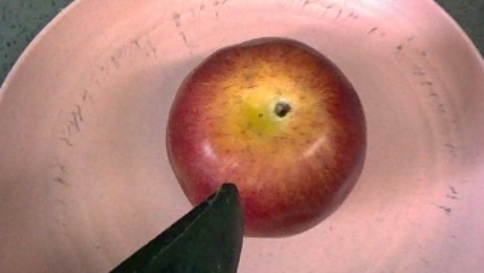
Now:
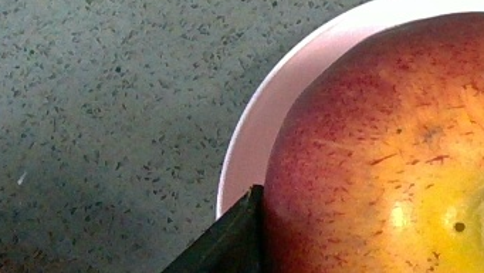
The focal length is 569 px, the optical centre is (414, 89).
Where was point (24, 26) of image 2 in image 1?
out of view
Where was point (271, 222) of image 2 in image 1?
on the gripper
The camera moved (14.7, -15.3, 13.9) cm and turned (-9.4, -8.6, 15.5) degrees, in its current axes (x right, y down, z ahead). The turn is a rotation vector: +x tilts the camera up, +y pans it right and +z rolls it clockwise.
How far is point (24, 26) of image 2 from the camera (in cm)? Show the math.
Same point in image 1: out of view, so can't triangulate
Depth by eye ≈ 22.0 cm
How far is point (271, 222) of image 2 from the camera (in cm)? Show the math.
Same point in image 1: it moves with the camera, so can't triangulate
Depth by eye ≈ 8.8 cm
